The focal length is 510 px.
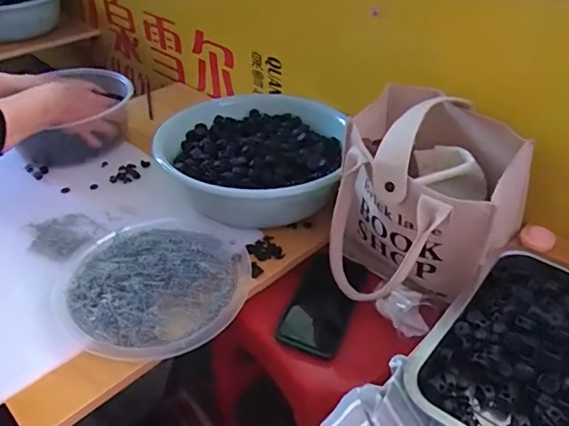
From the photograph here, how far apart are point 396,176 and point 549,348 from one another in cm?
21.9

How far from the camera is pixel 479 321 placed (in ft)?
1.633

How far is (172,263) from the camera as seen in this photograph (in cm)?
63.5

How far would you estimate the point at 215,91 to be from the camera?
1047 mm

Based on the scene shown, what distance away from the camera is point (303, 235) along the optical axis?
0.726m

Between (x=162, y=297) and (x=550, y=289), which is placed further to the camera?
(x=162, y=297)

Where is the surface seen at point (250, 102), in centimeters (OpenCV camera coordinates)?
(-5.7, -18.4, 86.0)

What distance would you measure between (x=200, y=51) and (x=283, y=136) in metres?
0.347

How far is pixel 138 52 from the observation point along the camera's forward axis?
1233 millimetres

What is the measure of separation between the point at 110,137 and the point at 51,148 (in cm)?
11.1

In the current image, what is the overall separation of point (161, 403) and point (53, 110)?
0.494 m

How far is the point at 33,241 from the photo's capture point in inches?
27.96

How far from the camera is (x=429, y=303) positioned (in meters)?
0.621

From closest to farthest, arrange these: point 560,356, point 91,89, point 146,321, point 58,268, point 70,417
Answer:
point 560,356 → point 70,417 → point 146,321 → point 58,268 → point 91,89

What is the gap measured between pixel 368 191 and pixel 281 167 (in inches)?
5.50

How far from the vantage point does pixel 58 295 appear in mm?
652

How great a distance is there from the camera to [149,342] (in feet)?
1.856

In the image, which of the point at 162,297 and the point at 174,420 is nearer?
the point at 162,297

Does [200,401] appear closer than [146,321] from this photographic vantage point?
No

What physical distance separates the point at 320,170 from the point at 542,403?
1.297 feet

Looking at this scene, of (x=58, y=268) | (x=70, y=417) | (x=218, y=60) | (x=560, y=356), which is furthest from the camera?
(x=218, y=60)

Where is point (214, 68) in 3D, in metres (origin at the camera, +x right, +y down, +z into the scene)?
(-0.141, -0.290, 1.033)

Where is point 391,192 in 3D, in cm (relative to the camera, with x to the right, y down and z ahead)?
(11.5, -2.3, 55.5)
